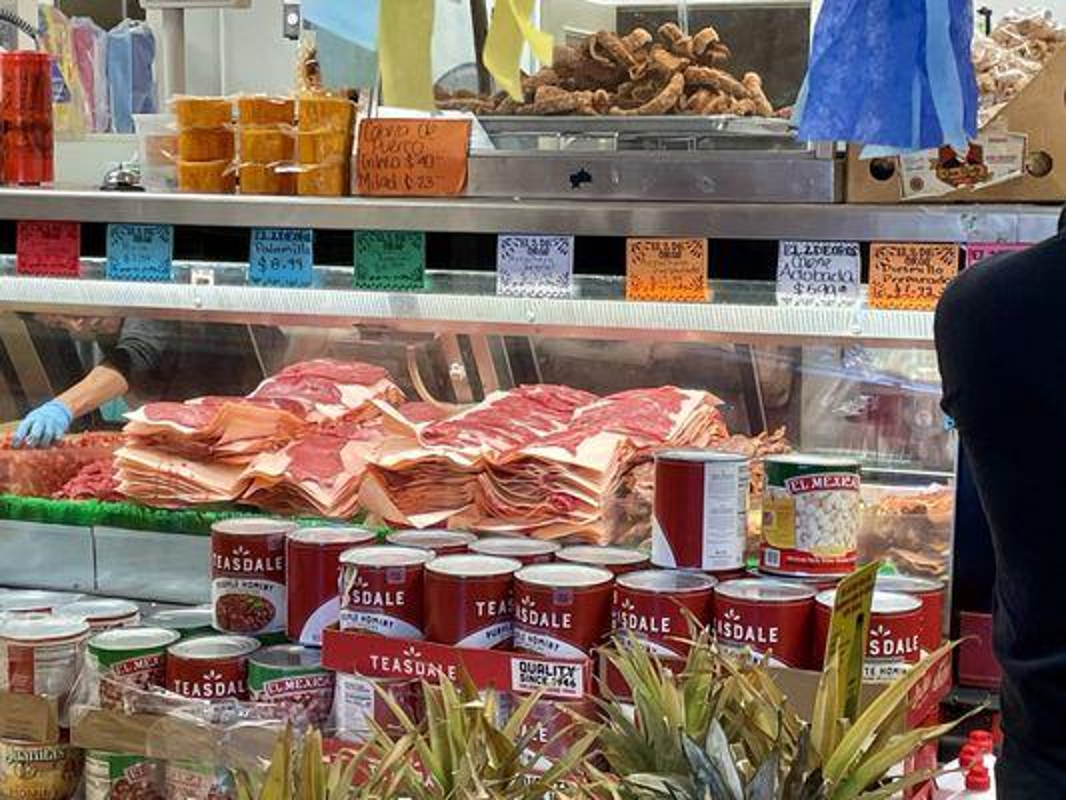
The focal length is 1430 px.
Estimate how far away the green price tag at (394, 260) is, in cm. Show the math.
Edge pixels: (352, 260), (426, 260)
Actual span: about 11.7 cm
Span in the image = 426 - 352 = 74 px
Depth = focal length * actual span / span in the image = 1430 * 11.7 / 74 = 226.1 cm
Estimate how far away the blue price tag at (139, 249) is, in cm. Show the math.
Edge pixels: (106, 252), (172, 252)
Actual span: about 11.4 cm
Span in the image = 172 - 106 = 66 px
Depth = focal length * actual span / span in the image = 1430 * 11.4 / 66 = 247.0 cm
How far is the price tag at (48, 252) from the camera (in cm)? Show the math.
Edge pixels: (15, 248), (80, 248)
Actual span: about 11.4 cm
Span in the image = 80 - 15 = 65 px
Depth = focal length * actual span / span in the image = 1430 * 11.4 / 65 = 250.8 cm
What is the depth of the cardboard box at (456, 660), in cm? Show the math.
Edge pixels: (321, 648), (592, 681)
Actual span: about 34.9 cm
Span in the image = sqrt((592 - 321)^2 + (681 - 648)^2) = 273 px
Depth = focal length * actual span / span in the image = 1430 * 34.9 / 273 = 182.8 cm
